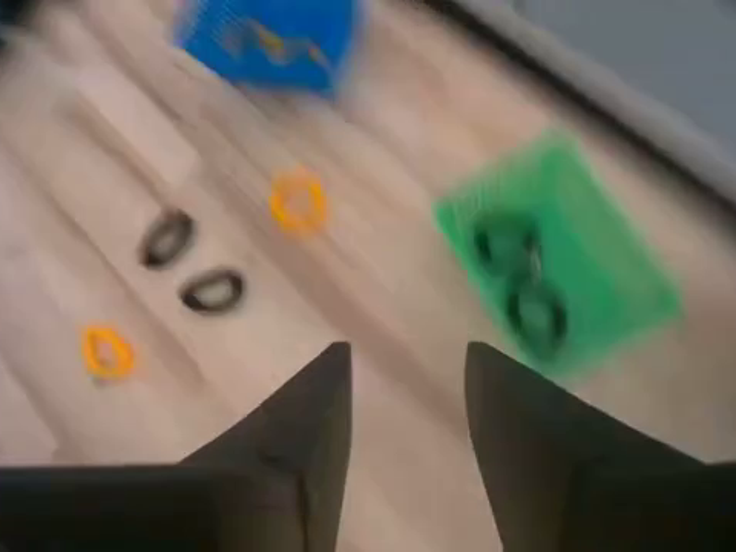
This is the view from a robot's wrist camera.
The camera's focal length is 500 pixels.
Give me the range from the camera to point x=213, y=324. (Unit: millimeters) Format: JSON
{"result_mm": 443}
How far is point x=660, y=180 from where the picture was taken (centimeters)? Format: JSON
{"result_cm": 40.9}
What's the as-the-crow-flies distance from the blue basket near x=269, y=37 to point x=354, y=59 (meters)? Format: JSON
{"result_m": 0.083}
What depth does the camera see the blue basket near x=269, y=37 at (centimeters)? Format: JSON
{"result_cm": 46.8}
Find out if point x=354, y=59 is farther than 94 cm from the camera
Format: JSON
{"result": false}
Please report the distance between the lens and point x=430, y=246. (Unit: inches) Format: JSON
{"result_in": 16.8}
